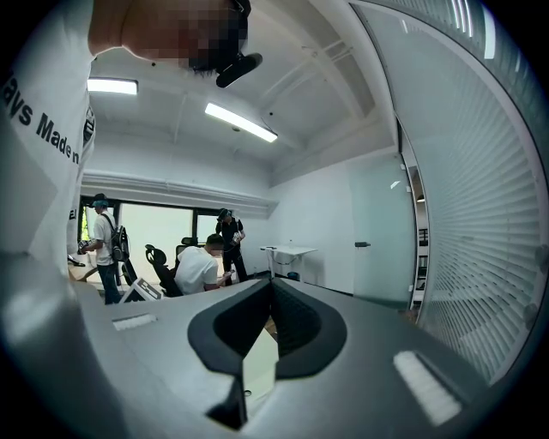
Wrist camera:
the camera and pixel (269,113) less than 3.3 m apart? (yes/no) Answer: yes
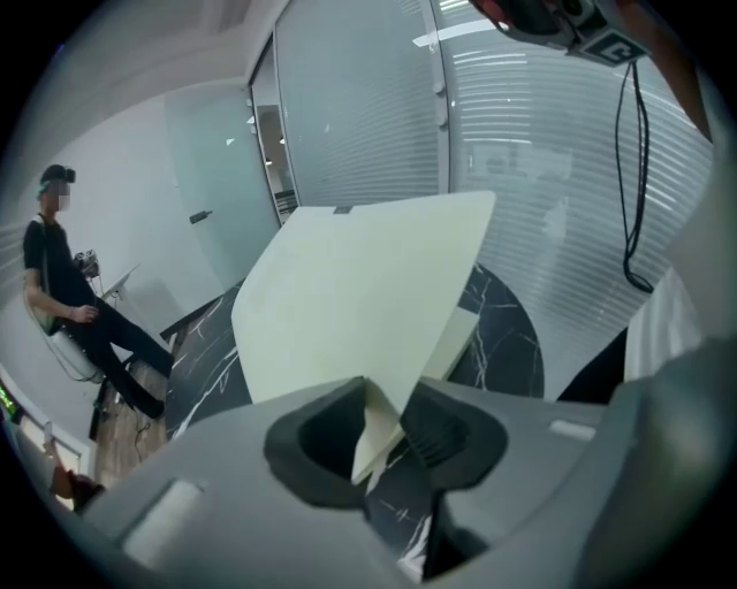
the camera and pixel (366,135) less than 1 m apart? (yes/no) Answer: yes
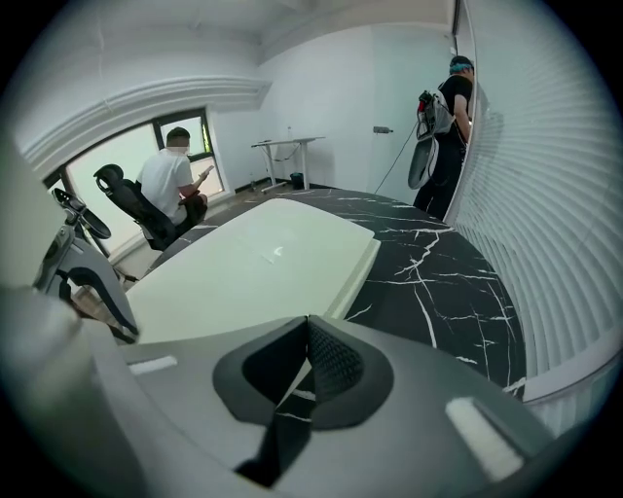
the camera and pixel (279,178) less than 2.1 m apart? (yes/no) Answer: no
